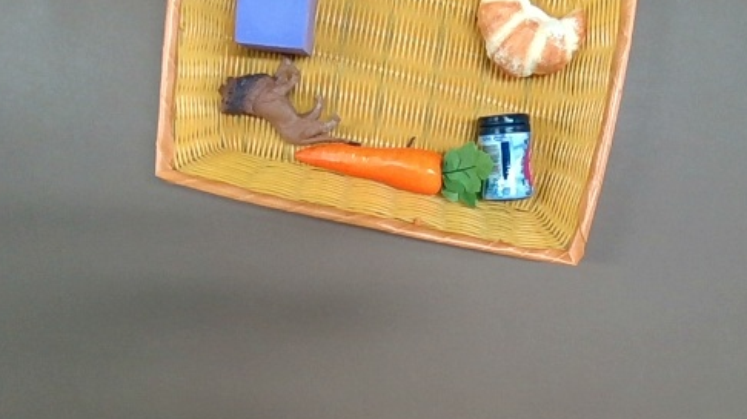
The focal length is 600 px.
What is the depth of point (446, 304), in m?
0.613
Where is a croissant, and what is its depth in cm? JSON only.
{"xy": [529, 42], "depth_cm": 52.5}
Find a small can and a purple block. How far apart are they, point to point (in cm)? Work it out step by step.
Small can: at (504, 134), depth ~ 54.1 cm
Purple block: at (275, 0), depth ~ 50.7 cm
Difference in the image plane ~ 22.8 cm
Depth difference = 54.1 - 50.7 = 3.4 cm
Straight-line distance = sqrt(difference in the image plane**2 + depth difference**2) = sqrt(22.8**2 + 3.4**2) = 23.1 cm
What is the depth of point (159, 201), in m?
0.590
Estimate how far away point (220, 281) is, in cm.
60.4
